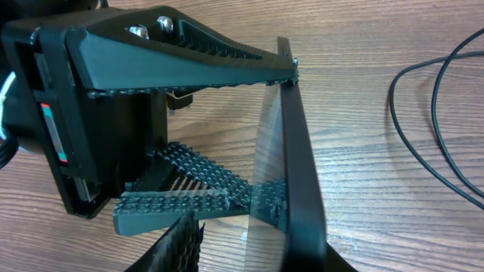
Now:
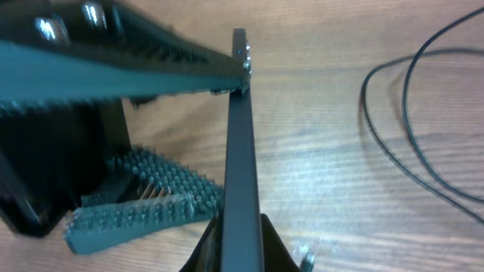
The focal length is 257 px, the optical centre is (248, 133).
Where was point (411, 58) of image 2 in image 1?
[443, 60]
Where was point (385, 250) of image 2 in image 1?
[408, 250]
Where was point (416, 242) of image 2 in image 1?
[441, 245]
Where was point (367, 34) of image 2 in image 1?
[397, 36]
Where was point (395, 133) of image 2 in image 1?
[422, 134]
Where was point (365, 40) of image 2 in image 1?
[394, 41]
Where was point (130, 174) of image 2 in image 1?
moved
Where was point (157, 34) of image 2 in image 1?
moved
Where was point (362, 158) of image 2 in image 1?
[387, 158]
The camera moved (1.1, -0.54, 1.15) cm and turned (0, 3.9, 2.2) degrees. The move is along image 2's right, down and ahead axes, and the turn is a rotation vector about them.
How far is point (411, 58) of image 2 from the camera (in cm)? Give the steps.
Same point in image 1: (443, 60)
Lens distortion: small
With the camera's turn undone = (443, 60) rotated by (0, -3.9, -2.2) degrees = (414, 57)
Disparity in x = 414 - 411 = 3 px, too small to triangulate
Depth by eye ~ 34.5 cm
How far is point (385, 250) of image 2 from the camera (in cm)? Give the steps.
Same point in image 1: (408, 250)
Lens distortion: small
With the camera's turn undone = (408, 250) rotated by (0, -3.9, -2.2) degrees = (389, 240)
Disparity in y = 240 - 250 = -10 px
Pixels from centre = 240 - 133 = 107 px
Depth = (focal length * move down - pixels from centre * move ahead) / disparity = (257 * (-0.54) - 107 * 1.15) / (-10) = (-138.78 - 123.05) / (-10) = -261.83 / (-10) = 26.2 cm
